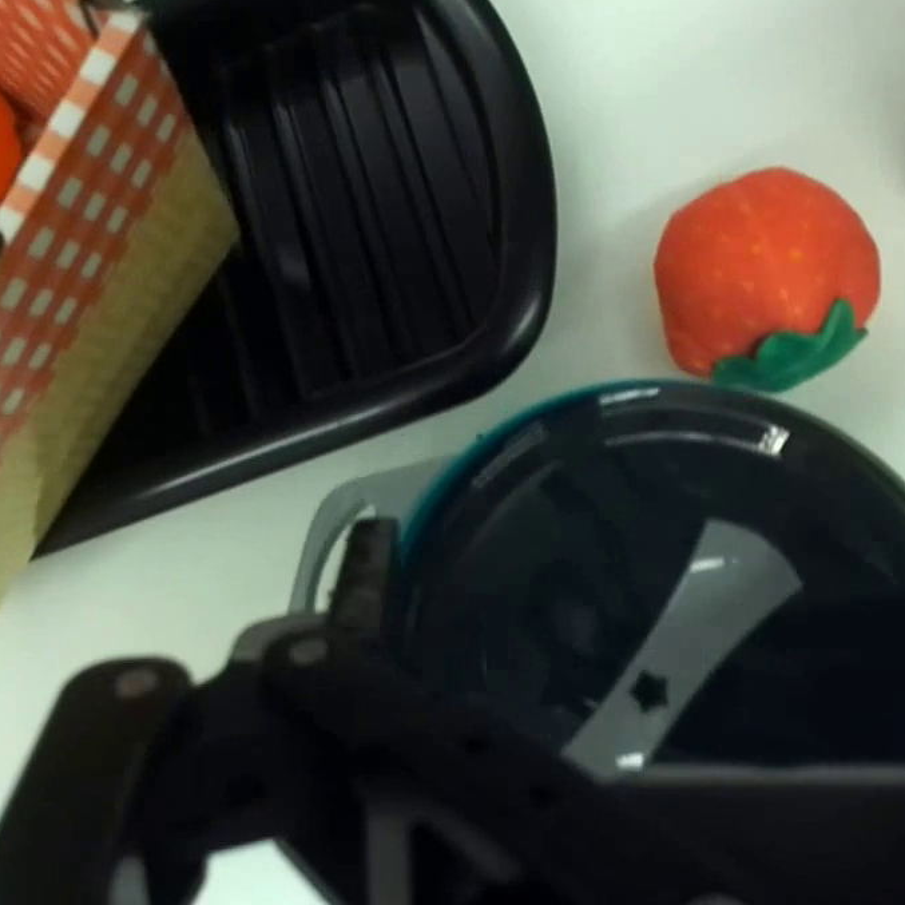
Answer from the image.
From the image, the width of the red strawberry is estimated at 0.05 m.
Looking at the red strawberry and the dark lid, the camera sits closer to the dark lid.
